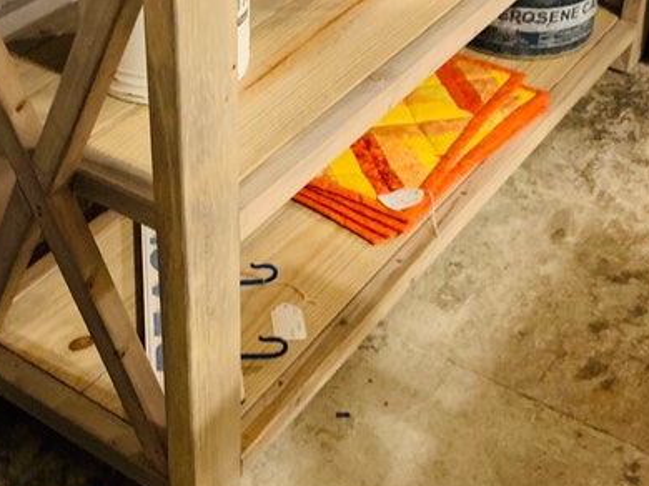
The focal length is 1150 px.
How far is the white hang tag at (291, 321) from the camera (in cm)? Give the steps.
Opposite edges: (288, 302), (288, 341)
Real span: about 5.1 cm
Apparent span = 341 - 302 = 39 px
Depth = focal length * real span / apparent span = 1150 * 5.1 / 39 = 150.4 cm
